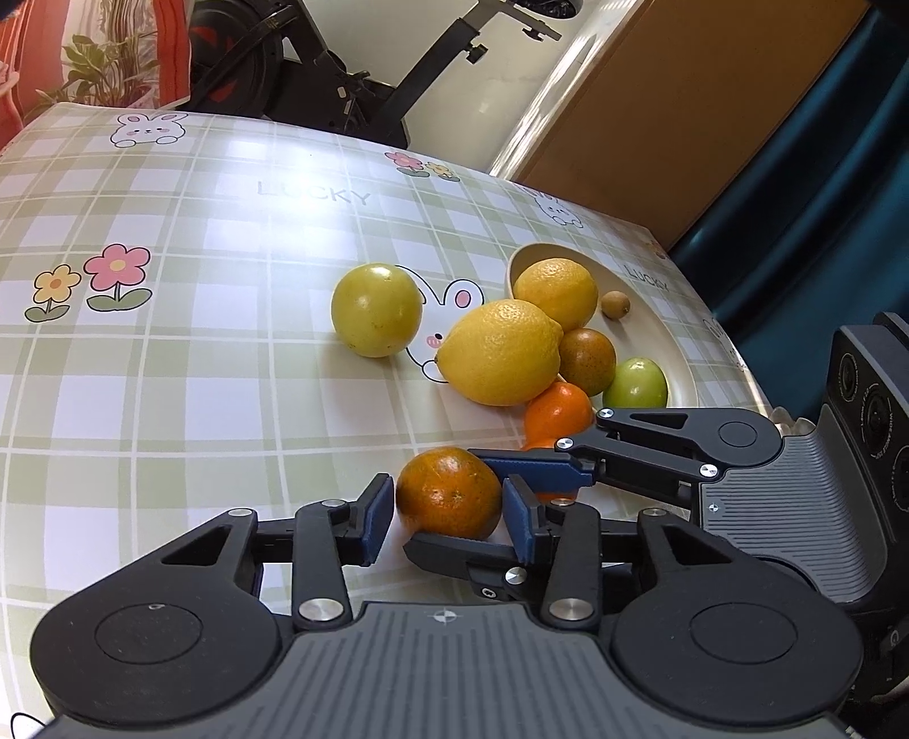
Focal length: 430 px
Operator: In a mirror-image copy of the picture, is the dark-skinned orange near (449,492) farther left than the small brown fruit near (615,304)?
Robot: No.
Operator: Turn this photo 90° to the right: does the round yellow fruit near (376,310) end up above or below the green fruit near (635,382)?
Robot: Above.
